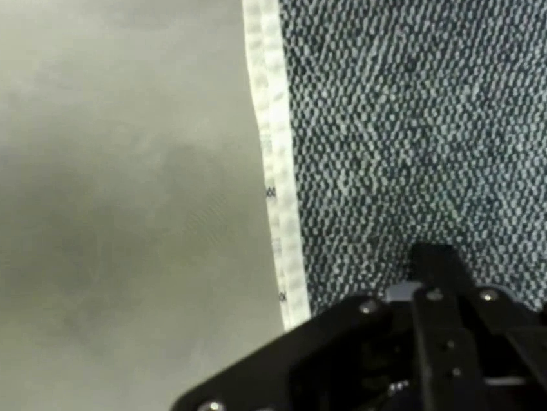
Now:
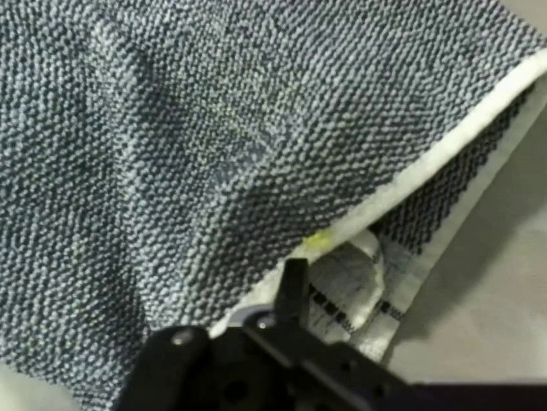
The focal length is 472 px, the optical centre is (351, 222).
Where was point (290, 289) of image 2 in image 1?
on the gripper
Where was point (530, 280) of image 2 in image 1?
out of view
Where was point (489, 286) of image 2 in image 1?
out of view
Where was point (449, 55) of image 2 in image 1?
out of view
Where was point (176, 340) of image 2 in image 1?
on the gripper
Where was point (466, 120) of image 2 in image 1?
out of view
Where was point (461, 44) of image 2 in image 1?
out of view
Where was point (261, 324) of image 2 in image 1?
on the gripper
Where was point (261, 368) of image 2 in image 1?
on the gripper
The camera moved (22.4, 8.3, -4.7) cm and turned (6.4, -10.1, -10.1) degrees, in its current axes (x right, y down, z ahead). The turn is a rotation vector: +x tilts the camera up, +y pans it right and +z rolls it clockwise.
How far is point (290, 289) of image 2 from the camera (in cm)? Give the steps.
In image 1: it moves with the camera, so can't triangulate
Depth ≈ 13.3 cm
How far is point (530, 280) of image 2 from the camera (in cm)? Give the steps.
In image 1: out of view, so can't triangulate
Depth ≈ 19.5 cm
